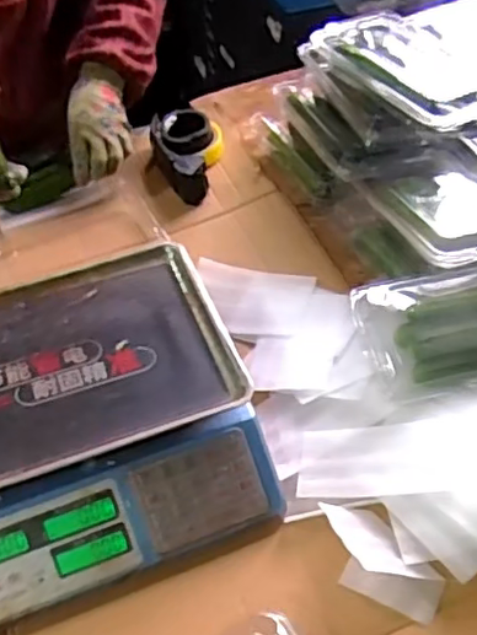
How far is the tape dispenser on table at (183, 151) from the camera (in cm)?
101.1
